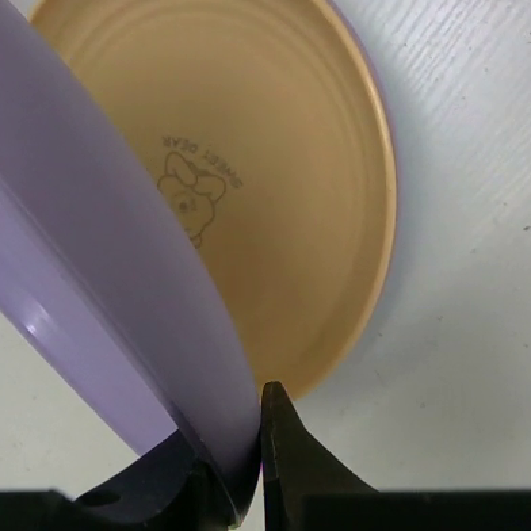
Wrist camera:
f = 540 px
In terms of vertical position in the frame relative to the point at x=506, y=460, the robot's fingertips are further up.
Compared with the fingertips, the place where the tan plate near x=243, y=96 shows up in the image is higher.
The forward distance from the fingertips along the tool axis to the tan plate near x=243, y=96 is 14 centimetres.
